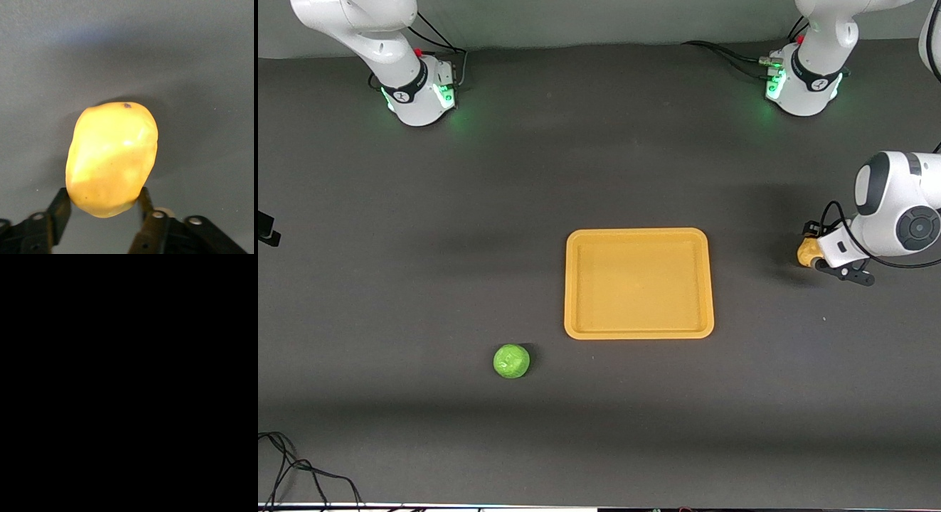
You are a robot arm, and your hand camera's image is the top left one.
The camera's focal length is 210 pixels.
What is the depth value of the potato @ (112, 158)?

approximately 12.6 cm

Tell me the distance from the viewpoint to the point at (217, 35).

approximately 14.4 cm

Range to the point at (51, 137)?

approximately 15.8 cm

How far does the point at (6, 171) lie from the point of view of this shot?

approximately 16.5 cm

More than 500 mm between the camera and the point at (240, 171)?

no

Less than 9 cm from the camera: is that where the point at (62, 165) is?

no

